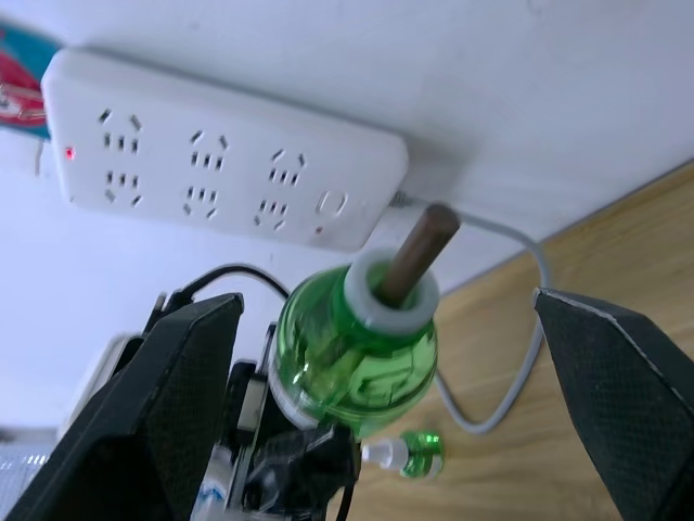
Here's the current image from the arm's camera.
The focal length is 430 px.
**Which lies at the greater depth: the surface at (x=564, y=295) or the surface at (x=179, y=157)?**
The surface at (x=179, y=157)

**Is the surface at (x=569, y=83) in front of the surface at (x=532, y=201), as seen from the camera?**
Yep

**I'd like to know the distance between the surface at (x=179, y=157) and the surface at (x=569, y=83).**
202 millimeters

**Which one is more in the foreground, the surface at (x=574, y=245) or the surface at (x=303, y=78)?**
The surface at (x=303, y=78)

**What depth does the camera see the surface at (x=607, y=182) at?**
288 millimeters

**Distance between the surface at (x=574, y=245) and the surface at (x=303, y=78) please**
248 millimeters

